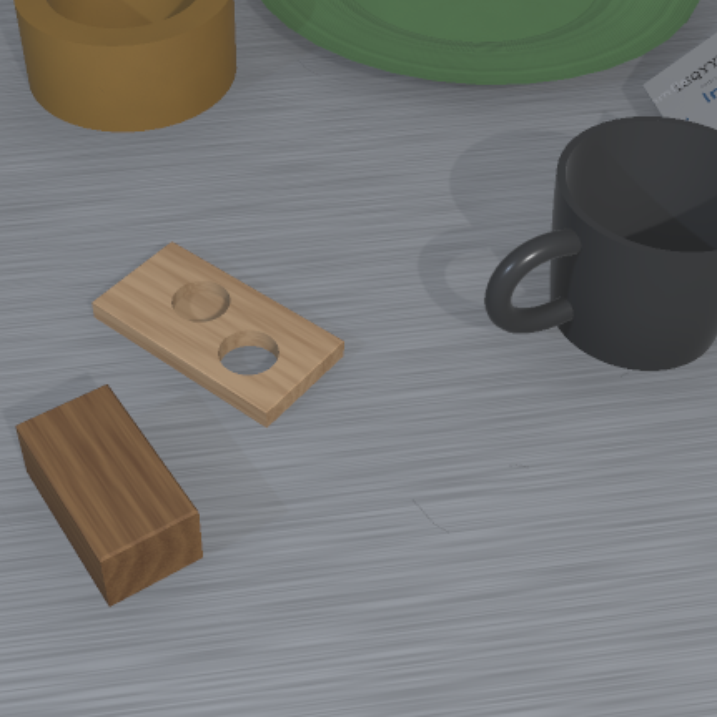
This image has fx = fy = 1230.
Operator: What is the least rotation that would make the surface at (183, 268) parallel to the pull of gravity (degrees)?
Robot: 90
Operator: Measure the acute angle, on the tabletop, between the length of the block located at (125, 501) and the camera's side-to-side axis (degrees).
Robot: 55
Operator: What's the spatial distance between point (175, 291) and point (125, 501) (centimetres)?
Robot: 11.9
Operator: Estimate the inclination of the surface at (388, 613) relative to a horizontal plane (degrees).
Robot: 0
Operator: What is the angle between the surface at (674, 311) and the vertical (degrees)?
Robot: 6
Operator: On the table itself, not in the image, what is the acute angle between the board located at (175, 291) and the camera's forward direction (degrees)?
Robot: 55
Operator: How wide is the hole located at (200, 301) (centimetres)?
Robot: 2.4
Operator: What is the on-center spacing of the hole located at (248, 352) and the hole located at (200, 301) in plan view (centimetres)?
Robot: 3.4
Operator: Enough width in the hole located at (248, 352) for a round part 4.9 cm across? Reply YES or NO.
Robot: NO
